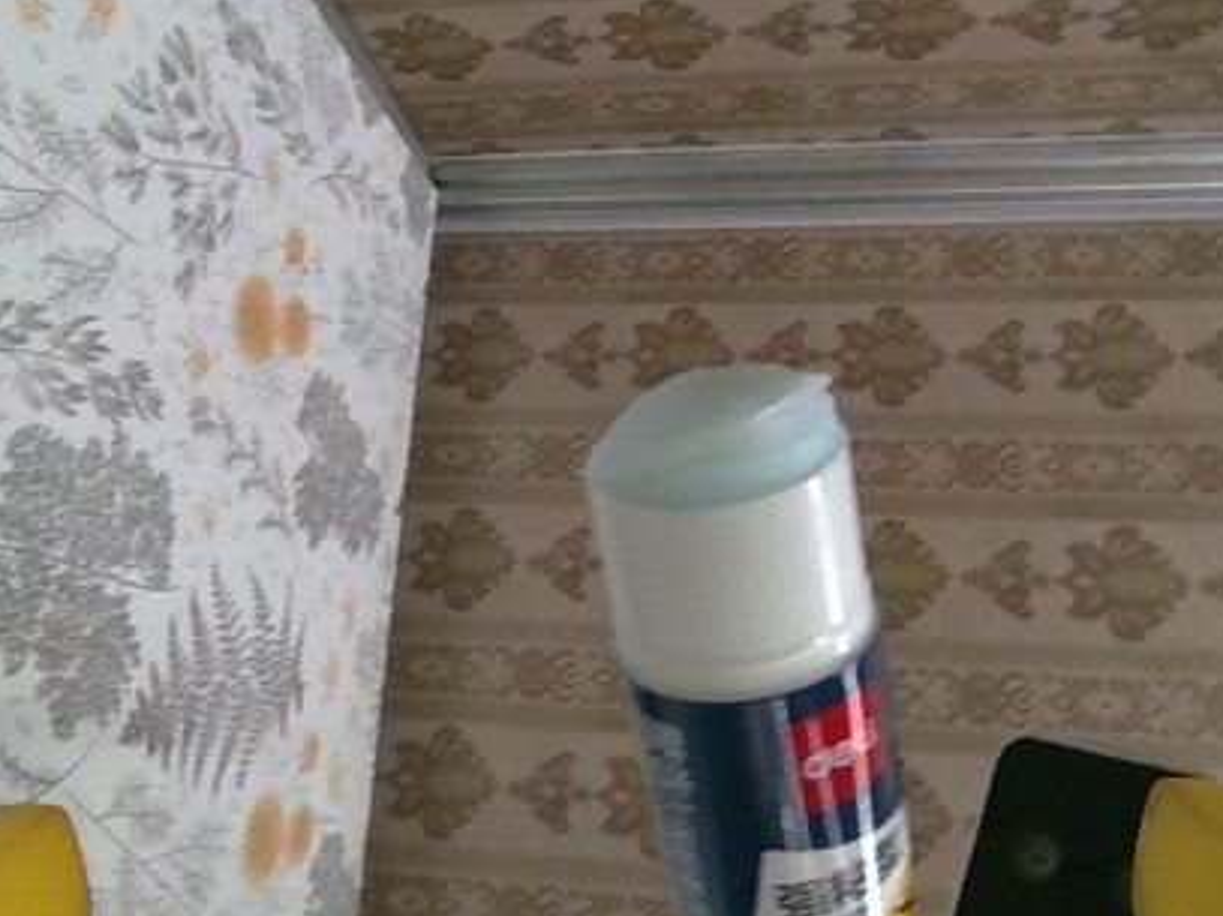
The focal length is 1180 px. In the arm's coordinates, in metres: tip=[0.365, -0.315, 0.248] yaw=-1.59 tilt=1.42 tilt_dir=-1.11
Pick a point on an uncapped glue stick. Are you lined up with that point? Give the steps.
Uncapped glue stick: at (755, 695)
Where the gripper would land if lowered vertically: left of the image
Gap right in the image ≈ 0.009 m
Gap up in the image ≈ 0.010 m
Image right, in the arm's axes = (cos(yaw), sin(yaw)) = (cos(-1.59), sin(-1.59)) = (-0.019, -1.000)
Image up, in the arm's axes = (-sin(yaw), cos(yaw)) = (1.000, -0.019)
Move = gap right × image right + gap up × image up = 0.009 × (-0.019, -1.000) + 0.010 × (1.000, -0.019) = (0.010, -0.009) m
Goal = tip + move = (0.365, -0.315) + (0.010, -0.009) = (0.375, -0.324) m
Distance to move = √(0.010² + (-0.009)²) = 0.013 m
Lined up (within 0.02 m)? 0.013 < 0.02, so yes
